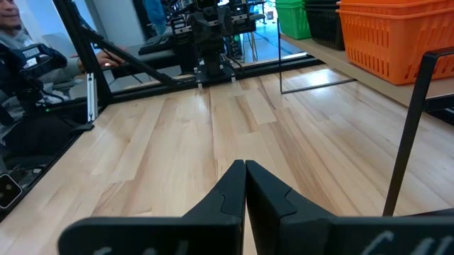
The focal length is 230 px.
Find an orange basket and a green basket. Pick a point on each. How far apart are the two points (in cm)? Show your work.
Orange basket: pixel (388, 40), depth ~ 18.7 cm
Green basket: pixel (291, 13), depth ~ 39.9 cm
Gap across the image ~ 13.0 cm
Depth gap = 39.9 - 18.7 = 21.2 cm
Distance = sqrt(gap across the image**2 + depth gap**2) = sqrt(13.0**2 + 21.2**2) = 24.9 cm
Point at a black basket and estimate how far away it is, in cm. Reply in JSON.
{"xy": [323, 20], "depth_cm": 31.8}
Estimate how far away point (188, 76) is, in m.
0.785
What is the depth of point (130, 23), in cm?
335.9
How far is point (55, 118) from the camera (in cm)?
68.3
